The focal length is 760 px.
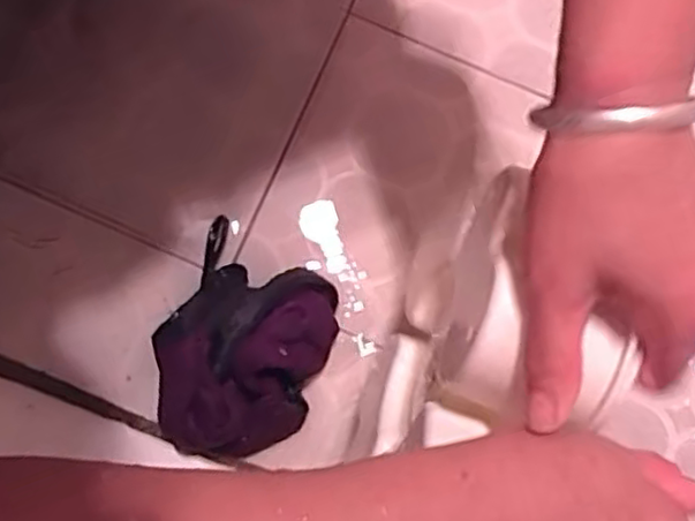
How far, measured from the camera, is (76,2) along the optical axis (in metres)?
0.61

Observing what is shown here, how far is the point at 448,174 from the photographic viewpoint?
0.60 meters

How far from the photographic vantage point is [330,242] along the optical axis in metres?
0.59

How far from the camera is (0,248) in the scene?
22.58 inches

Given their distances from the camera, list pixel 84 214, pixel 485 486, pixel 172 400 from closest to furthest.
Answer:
pixel 485 486, pixel 172 400, pixel 84 214

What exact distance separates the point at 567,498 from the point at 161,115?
45.4 cm

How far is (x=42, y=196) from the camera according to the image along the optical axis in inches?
22.95

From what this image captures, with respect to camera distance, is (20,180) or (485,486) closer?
(485,486)

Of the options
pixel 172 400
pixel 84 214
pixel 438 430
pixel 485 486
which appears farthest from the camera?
pixel 84 214

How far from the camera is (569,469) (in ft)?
0.93

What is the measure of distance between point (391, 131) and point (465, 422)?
312 mm

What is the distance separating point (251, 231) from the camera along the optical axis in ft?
1.94

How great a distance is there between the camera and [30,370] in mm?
568

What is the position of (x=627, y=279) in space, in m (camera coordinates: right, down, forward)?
(0.102, 0.007, 0.278)

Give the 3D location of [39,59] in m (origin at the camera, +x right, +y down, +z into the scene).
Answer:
(-0.242, -0.158, 0.594)

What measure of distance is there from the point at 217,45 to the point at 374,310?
0.26 m

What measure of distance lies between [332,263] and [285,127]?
0.12m

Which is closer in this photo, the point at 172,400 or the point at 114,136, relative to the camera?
the point at 172,400

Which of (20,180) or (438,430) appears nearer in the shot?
(438,430)

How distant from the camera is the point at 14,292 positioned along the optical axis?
574mm

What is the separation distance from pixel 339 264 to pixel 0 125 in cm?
28.1

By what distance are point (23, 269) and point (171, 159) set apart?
14.0cm

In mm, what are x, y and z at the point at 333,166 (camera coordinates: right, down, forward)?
(-11, -75, 604)
